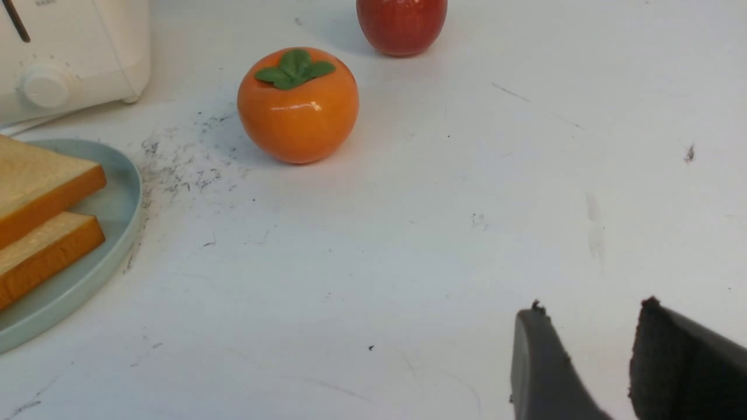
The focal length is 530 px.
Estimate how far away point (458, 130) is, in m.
0.400
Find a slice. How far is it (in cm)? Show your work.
Location: (68, 237)
Endpoints: (28, 234), (54, 274)
Span in the image = sqrt((54 - 28)**2 + (274 - 234)**2) = 48 px
True span ~ 2.7 cm
Distance from the camera = focal length * true span / span in the image = 530 * 2.7 / 48 = 29.8 cm
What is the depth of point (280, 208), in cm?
34.8
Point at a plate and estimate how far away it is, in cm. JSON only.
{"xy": [32, 315], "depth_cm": 26.8}
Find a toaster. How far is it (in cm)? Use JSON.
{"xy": [73, 41], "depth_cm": 40.1}
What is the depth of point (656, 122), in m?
0.388
